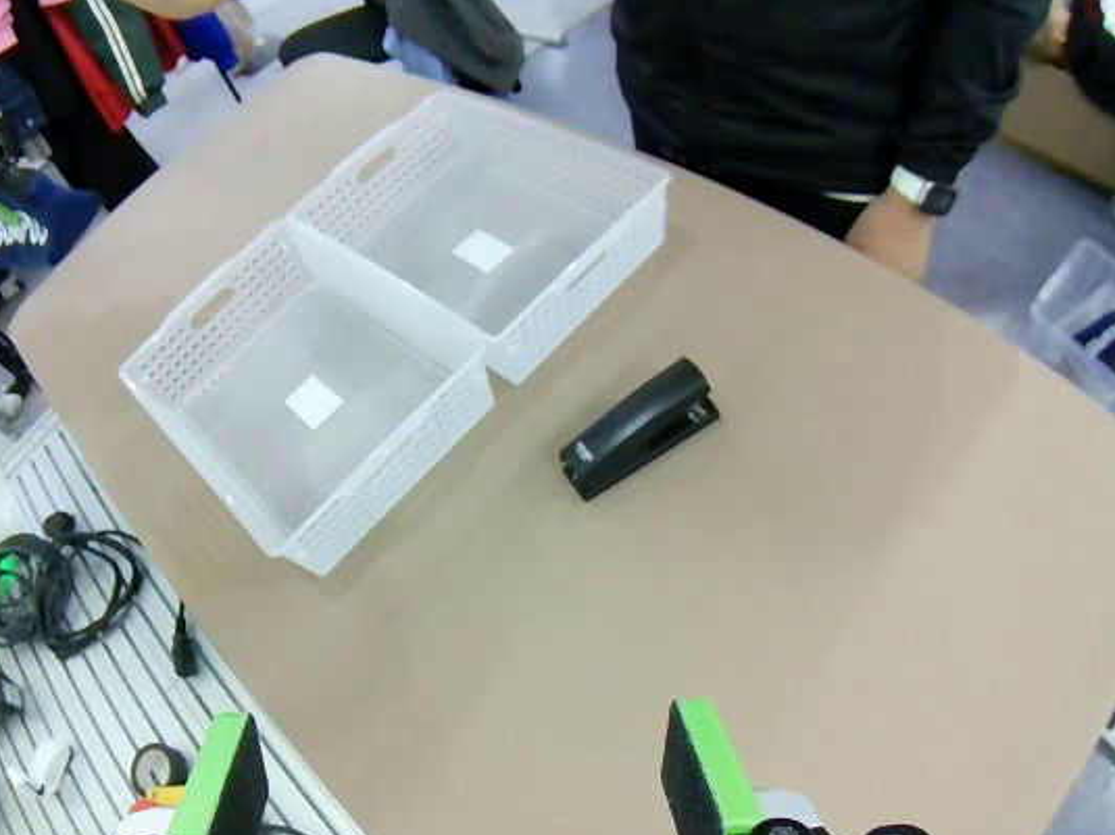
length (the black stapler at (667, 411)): 11.6 cm
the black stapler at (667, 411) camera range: 49.3 cm
